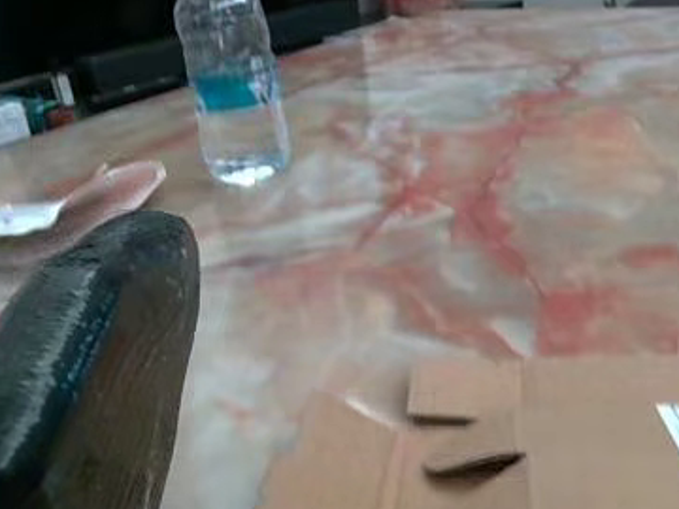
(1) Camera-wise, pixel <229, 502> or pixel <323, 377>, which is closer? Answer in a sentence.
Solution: Between pixel <323, 377> and pixel <229, 502>, the nearer to the camera turns out to be pixel <229, 502>.
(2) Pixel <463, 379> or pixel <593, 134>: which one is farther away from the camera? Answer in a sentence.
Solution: Depth comparison of pixel <463, 379> and pixel <593, 134>: the farther is pixel <593, 134>.
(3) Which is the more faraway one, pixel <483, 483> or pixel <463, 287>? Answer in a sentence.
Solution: Of pixel <483, 483> and pixel <463, 287>, the one sitting further away is pixel <463, 287>.
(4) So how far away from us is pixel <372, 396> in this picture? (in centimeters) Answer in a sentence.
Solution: Along the camera's viewing axis, pixel <372, 396> is 24.9 centimetres out.
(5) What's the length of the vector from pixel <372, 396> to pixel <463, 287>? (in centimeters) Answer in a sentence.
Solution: The distance of pixel <372, 396> from pixel <463, 287> is about 8.0 centimetres.
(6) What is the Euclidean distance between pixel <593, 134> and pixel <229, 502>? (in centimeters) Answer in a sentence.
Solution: Going straight from pixel <593, 134> to pixel <229, 502> covers 34.9 centimetres.
